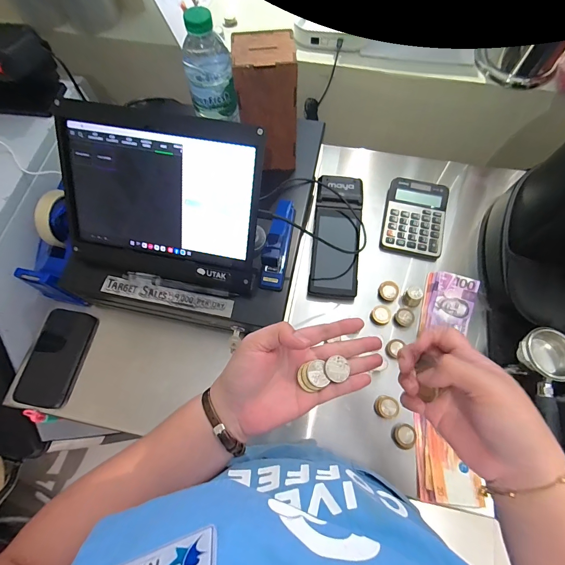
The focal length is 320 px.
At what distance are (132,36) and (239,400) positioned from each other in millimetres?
865

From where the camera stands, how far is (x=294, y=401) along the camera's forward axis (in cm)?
29.3

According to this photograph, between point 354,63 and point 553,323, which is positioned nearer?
point 553,323

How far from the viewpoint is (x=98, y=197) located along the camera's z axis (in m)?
0.43

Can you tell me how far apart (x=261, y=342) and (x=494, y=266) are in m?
0.46

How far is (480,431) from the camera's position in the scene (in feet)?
0.76

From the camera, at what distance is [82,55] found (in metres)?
0.75

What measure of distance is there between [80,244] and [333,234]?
393mm

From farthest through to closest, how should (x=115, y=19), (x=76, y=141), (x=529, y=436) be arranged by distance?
(x=115, y=19) > (x=76, y=141) > (x=529, y=436)

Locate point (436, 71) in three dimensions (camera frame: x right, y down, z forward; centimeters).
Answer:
(30.0, -41.2, 63.4)

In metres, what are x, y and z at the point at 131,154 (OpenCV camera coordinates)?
(-0.187, -0.158, 0.402)

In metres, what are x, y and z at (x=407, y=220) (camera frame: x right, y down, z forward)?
(0.226, -0.111, 0.587)

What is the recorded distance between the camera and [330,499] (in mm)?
235

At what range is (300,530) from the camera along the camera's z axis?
17.3 centimetres

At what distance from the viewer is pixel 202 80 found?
0.41 meters

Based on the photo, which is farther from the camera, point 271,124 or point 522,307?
point 522,307

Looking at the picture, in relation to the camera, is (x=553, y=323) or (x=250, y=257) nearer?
(x=250, y=257)

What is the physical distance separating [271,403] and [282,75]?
14.56 inches

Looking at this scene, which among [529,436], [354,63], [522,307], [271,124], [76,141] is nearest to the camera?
[529,436]

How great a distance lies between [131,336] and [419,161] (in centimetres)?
94.7

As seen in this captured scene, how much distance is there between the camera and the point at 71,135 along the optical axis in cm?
39.7

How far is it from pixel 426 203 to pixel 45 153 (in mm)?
664

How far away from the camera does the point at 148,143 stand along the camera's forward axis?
392 millimetres
